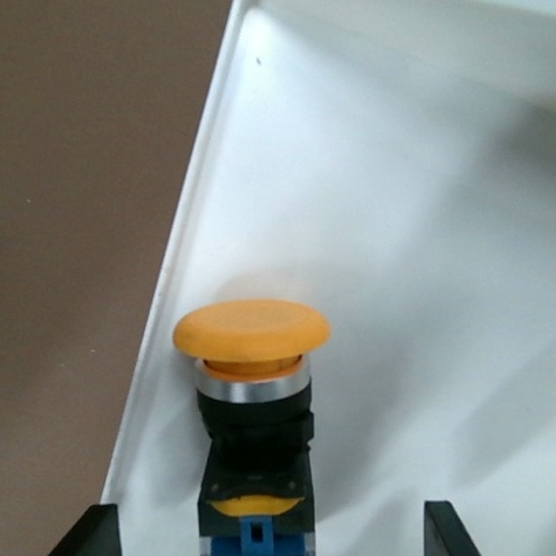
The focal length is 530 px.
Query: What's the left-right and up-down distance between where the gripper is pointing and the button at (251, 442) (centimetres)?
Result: Left by 0.3 cm; up by 3.3 cm.
